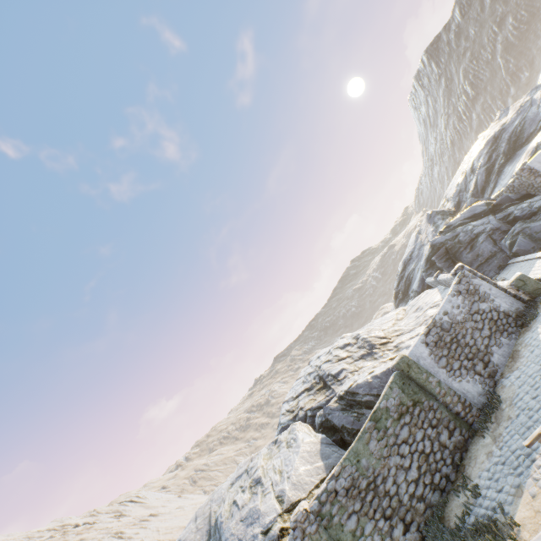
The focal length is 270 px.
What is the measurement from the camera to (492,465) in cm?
779

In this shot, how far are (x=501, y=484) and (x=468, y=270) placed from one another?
8.66 metres

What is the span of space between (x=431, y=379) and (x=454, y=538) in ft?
14.5

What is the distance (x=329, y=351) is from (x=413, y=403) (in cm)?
1352

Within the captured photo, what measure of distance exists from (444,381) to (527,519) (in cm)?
467

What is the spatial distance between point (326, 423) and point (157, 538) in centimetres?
3078

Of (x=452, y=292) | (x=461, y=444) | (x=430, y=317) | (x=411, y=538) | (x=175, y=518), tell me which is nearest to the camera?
(x=411, y=538)

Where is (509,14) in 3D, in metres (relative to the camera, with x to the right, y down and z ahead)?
(65.05, -69.66, 73.69)

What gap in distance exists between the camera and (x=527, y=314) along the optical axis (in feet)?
36.5

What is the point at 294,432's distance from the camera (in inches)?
536

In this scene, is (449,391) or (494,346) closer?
(449,391)

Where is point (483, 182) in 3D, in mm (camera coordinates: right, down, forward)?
(20873, -8639, 26453)

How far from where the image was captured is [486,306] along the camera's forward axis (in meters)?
11.9

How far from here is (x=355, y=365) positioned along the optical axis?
18.0 metres

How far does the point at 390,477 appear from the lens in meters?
8.83

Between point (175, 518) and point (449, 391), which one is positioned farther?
point (175, 518)

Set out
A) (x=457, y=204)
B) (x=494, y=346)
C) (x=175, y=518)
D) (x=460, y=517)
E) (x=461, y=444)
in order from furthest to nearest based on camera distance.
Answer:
(x=175, y=518) > (x=457, y=204) > (x=494, y=346) > (x=461, y=444) > (x=460, y=517)

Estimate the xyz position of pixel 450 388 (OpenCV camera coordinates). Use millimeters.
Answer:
(6724, 4393, 10078)

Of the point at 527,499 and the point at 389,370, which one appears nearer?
the point at 527,499

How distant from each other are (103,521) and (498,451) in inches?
2154

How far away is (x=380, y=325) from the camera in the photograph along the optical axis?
2558 cm

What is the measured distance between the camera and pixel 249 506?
35.2 feet

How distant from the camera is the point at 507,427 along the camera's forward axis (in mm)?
8258
